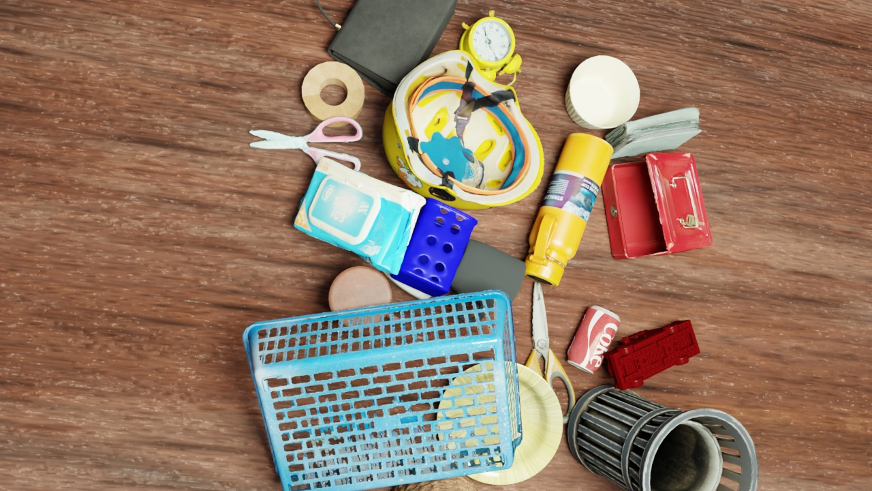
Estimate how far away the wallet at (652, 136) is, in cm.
99.1
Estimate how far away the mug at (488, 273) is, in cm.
93.5
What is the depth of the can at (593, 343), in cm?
97.3
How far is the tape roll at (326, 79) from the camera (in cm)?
95.3
